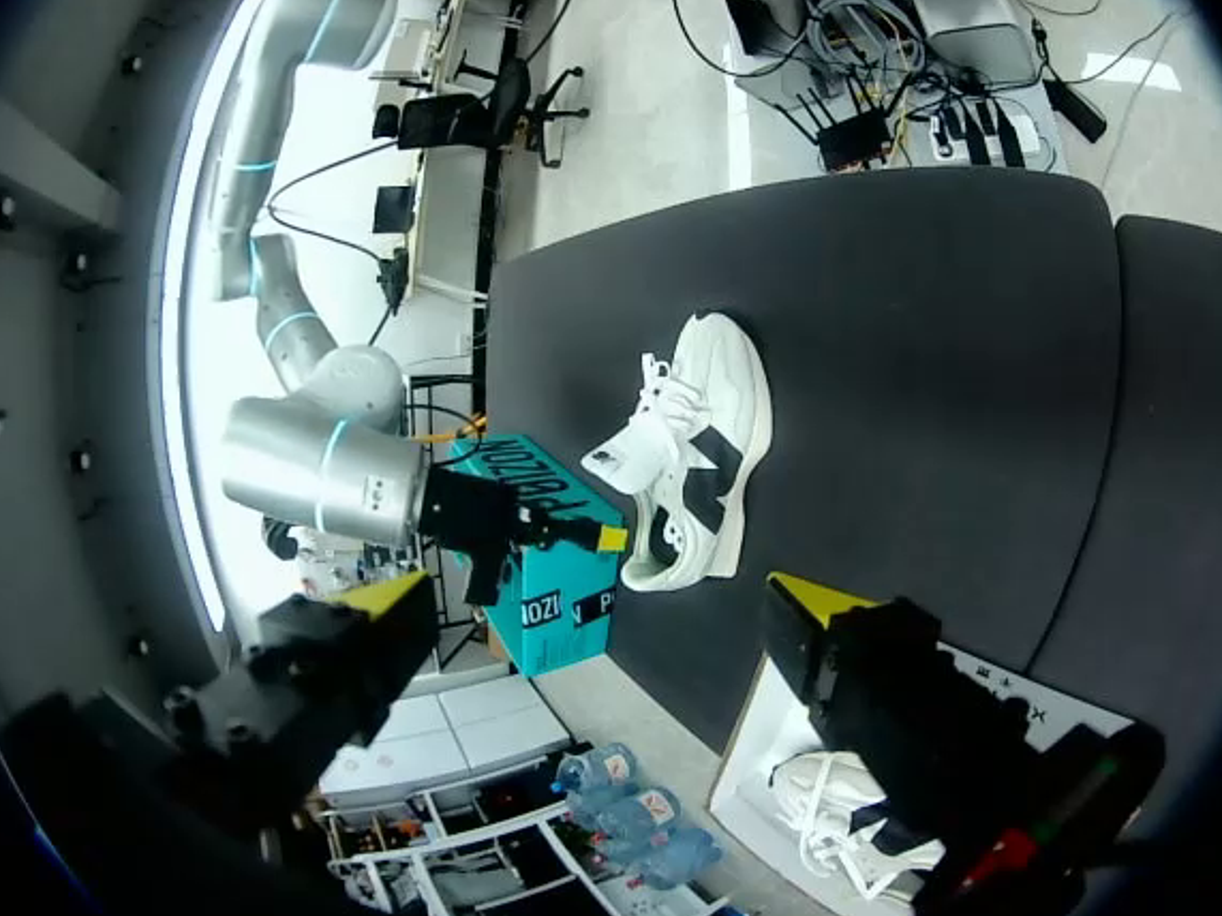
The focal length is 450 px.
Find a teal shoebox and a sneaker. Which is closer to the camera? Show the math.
Teal shoebox: at (551, 615), depth: about 62.5 cm
Sneaker: at (694, 439), depth: about 41.6 cm
Comparison: 41.6 < 62.5
Answer: sneaker
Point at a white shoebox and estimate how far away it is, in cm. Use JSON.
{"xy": [775, 733], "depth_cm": 38.3}
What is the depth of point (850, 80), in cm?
71.6
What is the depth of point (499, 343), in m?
1.08
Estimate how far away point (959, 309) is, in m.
0.25
